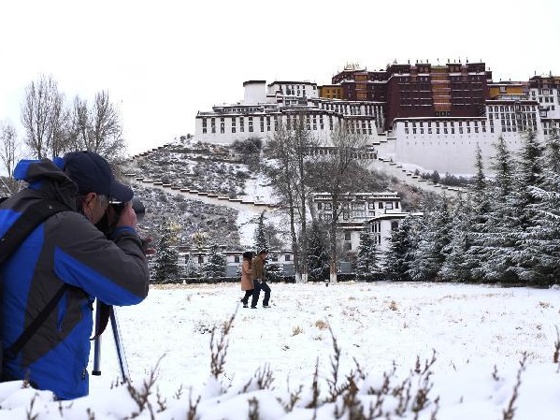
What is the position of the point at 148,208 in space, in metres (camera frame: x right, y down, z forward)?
(-18.77, -0.26, 73.81)

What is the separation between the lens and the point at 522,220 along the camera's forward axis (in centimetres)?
2976

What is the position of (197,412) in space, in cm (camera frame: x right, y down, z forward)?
(-28, 69, 174)

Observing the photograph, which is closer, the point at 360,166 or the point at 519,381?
the point at 519,381

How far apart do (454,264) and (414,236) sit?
10540mm

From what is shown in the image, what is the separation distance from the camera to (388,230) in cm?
7697

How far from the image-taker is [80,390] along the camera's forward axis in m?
2.53

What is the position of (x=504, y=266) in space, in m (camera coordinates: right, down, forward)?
(12.54, 3.18, 30.28)

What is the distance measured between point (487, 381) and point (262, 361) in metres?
5.96

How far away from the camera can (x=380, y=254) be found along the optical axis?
5772cm

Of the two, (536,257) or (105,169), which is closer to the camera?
(105,169)

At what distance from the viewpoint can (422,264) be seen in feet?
146

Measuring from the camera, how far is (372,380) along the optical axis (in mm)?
2133

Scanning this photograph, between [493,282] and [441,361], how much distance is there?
89.2ft

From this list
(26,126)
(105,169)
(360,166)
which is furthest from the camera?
(360,166)

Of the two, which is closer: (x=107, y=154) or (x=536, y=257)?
(x=536, y=257)

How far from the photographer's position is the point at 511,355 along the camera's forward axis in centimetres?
859

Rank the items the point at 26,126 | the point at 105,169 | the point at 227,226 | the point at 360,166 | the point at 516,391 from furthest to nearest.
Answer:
1. the point at 227,226
2. the point at 360,166
3. the point at 26,126
4. the point at 105,169
5. the point at 516,391

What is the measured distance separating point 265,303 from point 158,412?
14463 millimetres

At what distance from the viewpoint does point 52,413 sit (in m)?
1.71

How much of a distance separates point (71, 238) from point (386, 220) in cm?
7629

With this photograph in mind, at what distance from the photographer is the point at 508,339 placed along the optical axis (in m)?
10.2

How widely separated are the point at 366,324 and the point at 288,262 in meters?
55.7
